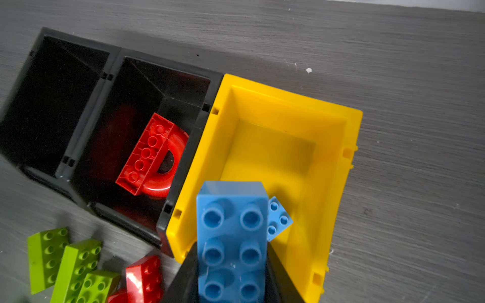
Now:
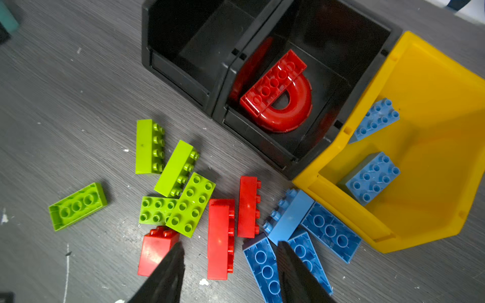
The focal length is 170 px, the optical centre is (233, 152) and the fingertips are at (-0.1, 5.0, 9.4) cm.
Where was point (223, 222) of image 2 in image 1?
out of view
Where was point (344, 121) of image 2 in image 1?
[174, 203]
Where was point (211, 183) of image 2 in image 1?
[105, 280]
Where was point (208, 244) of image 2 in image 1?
out of view
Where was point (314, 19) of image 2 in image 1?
[165, 77]
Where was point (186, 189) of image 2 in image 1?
[79, 297]
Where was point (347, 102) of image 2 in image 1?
[175, 180]
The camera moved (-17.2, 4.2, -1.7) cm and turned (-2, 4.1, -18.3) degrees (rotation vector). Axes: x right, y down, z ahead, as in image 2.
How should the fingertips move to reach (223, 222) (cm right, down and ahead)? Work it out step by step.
In image 1: out of view, so can't triangulate
Depth by eye ≈ 16.8 cm
Right of the camera ≈ -0.9 cm
Down from the camera ≈ 6.5 cm
From the fingertips = (right, down, depth) - fingertips = (-0.9, 6.5, 16.8) - (-0.1, 5.0, 9.4) = (-0.8, 1.5, 7.4) cm
Between the fingers? no
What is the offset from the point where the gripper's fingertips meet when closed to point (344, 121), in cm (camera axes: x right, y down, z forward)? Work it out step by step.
In image 1: (174, 203)
Lens distortion: small
Corrected for the turn = (174, 203) rotated by (2, -4.1, 18.3) degrees = (148, 175)
Disparity in x = 148 - 344 = -196 px
Pixels from centre = 148 - 233 = -85 px
Depth = (focal length · move right - pixels from centre · move ahead) / disparity = (170 · (-17.2) - (-85) · (-1.7)) / (-196) = (-2924 - 144.5) / (-196) = -3068.5 / (-196) = 15.7 cm
Right of the camera ≈ 10.4 cm
Down from the camera ≈ -2.7 cm
From the fingertips = (right, down, depth) - fingertips = (10.4, -2.7, 15.7) - (-0.1, 5.0, 9.4) = (10.5, -7.7, 6.3) cm
Between the fingers? no
